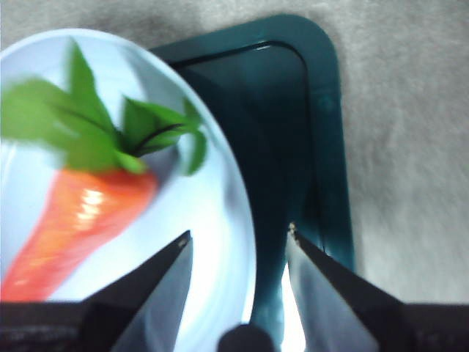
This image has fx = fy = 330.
Hit the carrot @ (103, 187) from its left side, as seen in the image: would it move toward the picture's middle?
yes
To centre the carrot @ (103, 187) in a zoomed-in view, which direction should the view window pan, left or right?
left
